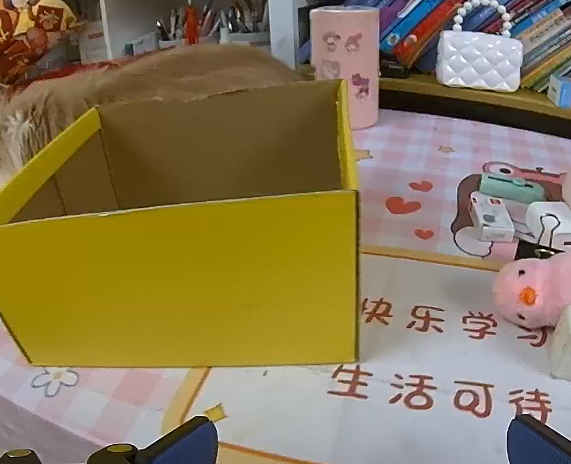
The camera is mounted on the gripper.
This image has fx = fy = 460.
When you look at this picture and think about how far things are from the camera, which would you say is nearer, the spot at pixel (x=428, y=16) or the spot at pixel (x=458, y=355)?
The spot at pixel (x=458, y=355)
distance camera the spot at pixel (x=527, y=69)
626 mm
Give me the range from the camera to the spot at pixel (x=456, y=186).
457 mm
Report the point-to-point distance between the spot at pixel (x=527, y=69) and the spot at pixel (x=176, y=373).
660 mm
Please compute the straight-line distance between the spot at pixel (x=390, y=353) and the spot at pixel (x=458, y=355).
44 mm
